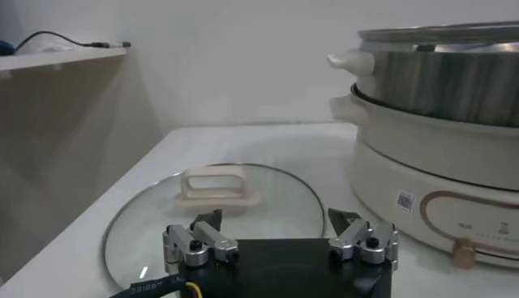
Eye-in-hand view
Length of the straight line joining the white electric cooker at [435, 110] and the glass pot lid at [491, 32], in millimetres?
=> 67
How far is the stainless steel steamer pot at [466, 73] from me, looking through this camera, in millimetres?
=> 208
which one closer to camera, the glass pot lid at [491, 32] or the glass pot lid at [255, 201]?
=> glass pot lid at [491, 32]
